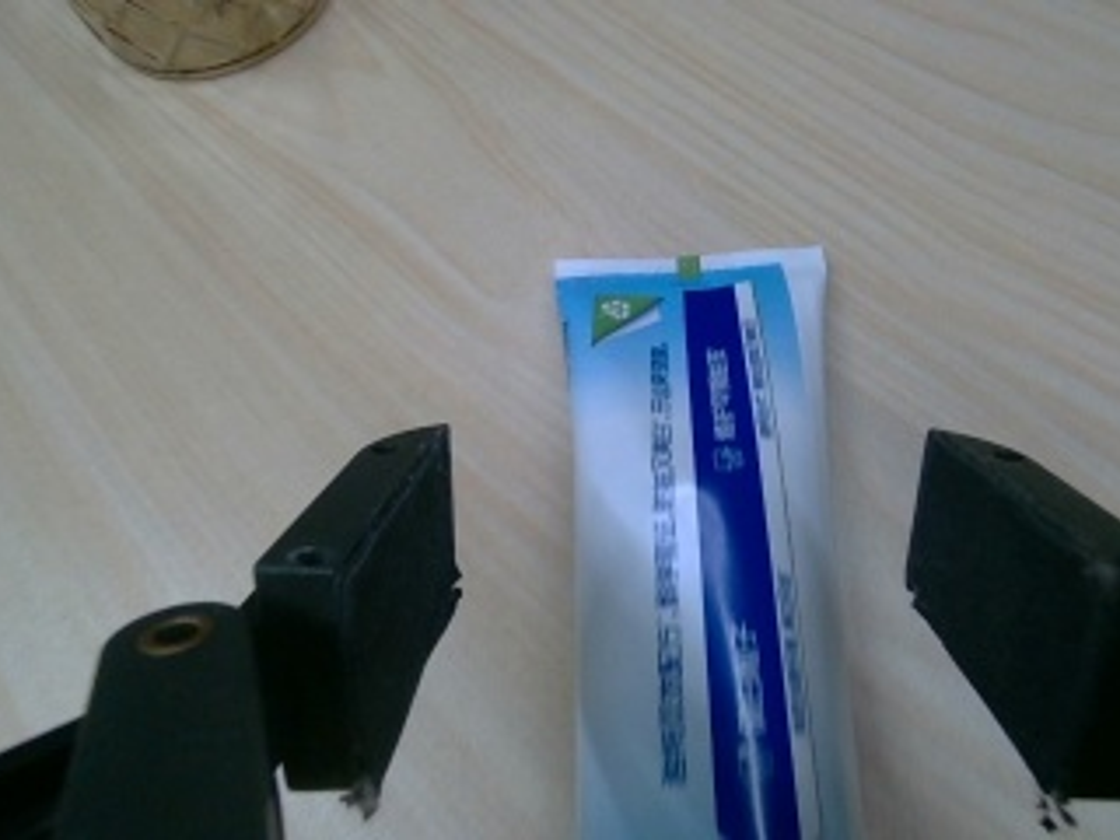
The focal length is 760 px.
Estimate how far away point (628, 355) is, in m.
0.148
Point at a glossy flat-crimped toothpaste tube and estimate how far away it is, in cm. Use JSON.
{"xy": [726, 320], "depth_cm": 15.2}
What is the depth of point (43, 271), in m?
0.192
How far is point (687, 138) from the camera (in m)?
0.192
